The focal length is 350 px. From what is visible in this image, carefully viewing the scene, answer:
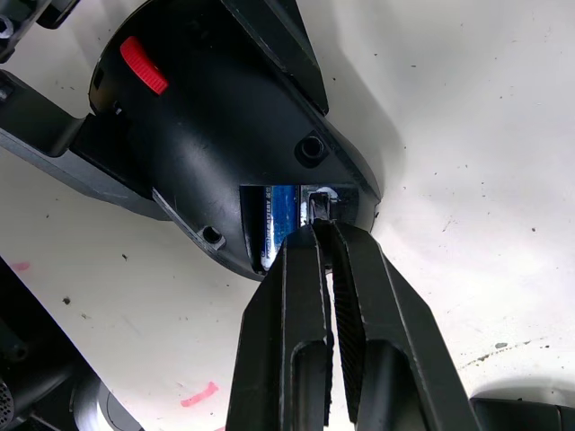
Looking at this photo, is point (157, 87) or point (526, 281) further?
point (526, 281)

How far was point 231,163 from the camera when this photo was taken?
102mm

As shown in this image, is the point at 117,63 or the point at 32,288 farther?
the point at 32,288

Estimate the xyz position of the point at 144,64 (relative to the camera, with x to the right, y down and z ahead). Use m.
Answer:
(-0.042, -0.043, 0.101)

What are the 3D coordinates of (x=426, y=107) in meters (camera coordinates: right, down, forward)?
(0.045, -0.034, 0.115)

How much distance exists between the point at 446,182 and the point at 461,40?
4.5 centimetres

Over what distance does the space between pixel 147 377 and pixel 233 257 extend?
0.09 meters

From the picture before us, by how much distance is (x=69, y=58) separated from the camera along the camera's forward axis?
126 mm

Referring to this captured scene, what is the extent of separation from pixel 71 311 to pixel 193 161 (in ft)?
0.34

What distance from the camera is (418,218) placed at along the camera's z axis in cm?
12.5

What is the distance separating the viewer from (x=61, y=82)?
128mm

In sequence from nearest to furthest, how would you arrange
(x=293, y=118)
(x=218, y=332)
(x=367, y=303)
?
1. (x=367, y=303)
2. (x=293, y=118)
3. (x=218, y=332)

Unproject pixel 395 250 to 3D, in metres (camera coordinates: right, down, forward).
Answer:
(0.039, 0.014, 0.129)

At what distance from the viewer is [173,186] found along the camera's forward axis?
108 mm

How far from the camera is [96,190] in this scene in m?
0.11

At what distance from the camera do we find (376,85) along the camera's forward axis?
0.12 m

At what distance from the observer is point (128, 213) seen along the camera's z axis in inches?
5.37

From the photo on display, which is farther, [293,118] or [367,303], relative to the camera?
[293,118]

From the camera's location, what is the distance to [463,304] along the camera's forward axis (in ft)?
0.43

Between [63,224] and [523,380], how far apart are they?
19.4 centimetres

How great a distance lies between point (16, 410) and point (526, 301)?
34.5 cm

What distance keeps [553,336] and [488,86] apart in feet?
0.32

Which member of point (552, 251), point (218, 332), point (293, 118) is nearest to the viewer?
point (293, 118)
